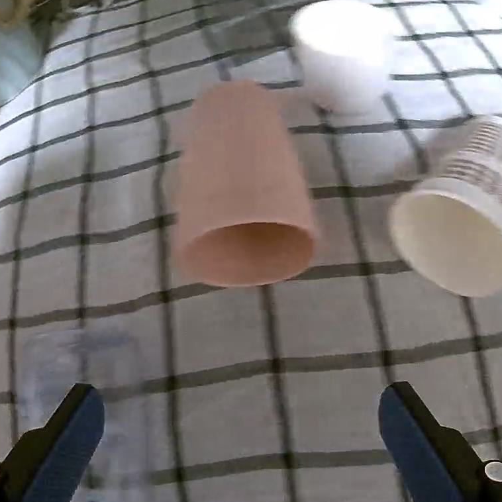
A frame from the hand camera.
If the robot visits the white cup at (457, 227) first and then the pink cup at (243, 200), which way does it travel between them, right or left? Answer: left
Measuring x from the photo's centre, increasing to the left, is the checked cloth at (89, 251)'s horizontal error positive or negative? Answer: positive
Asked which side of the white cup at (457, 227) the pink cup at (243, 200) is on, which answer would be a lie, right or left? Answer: right
